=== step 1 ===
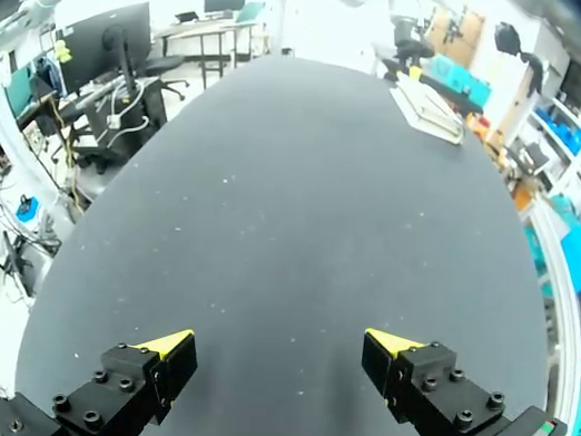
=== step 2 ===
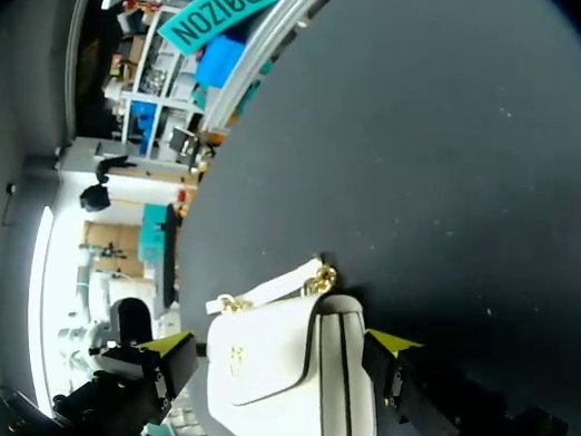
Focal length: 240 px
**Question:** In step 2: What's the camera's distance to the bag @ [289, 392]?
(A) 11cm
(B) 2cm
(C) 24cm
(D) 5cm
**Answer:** A

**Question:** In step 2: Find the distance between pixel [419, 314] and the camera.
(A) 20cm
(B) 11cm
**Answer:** B

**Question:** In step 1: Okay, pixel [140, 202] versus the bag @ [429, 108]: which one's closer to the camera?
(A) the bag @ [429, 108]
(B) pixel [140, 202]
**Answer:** B

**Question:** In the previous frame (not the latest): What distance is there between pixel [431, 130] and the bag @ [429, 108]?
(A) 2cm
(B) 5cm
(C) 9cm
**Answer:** B

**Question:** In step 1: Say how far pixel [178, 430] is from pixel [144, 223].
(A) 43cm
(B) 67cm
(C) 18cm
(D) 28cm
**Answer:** C

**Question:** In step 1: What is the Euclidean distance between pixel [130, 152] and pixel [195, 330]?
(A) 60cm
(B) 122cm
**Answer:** B

